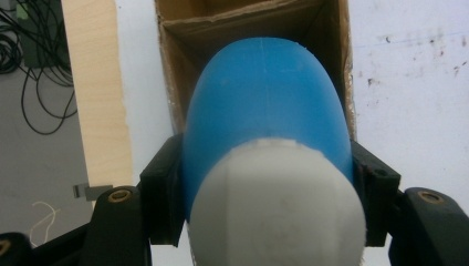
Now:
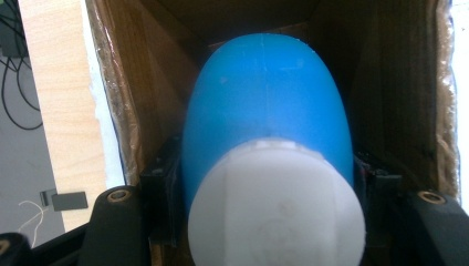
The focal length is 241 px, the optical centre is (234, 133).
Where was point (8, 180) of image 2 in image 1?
[24, 181]
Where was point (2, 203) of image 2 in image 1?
[18, 203]
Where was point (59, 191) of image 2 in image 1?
[90, 184]
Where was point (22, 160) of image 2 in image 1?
[38, 163]
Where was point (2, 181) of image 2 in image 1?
[18, 182]
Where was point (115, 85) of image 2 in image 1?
[172, 106]
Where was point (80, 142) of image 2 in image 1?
[110, 144]
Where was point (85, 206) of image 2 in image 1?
hidden
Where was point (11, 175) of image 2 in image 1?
[27, 177]
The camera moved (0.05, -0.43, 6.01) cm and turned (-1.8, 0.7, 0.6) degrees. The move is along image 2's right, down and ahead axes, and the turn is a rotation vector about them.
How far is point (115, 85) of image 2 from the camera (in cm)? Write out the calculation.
Match in image 1: (172, 106)
Lens distortion: small
Without the rotation = (172, 106) rotated by (1.8, -0.7, -0.6) degrees = (168, 99)
Parallax in x = 168 - 115 = 53 px
Pixels from centre = 168 - 234 = -66 px
Depth = (focal length * move right - pixels from centre * move ahead) / parallax = (241 * 0.05 - (-66) * 6.01) / 53 = (12.05 - (-396.66)) / 53 = 408.71 / 53 = 7.7 cm
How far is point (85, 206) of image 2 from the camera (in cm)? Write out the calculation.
Match in image 1: hidden, so can't triangulate
Estimated depth ~ 29.3 cm
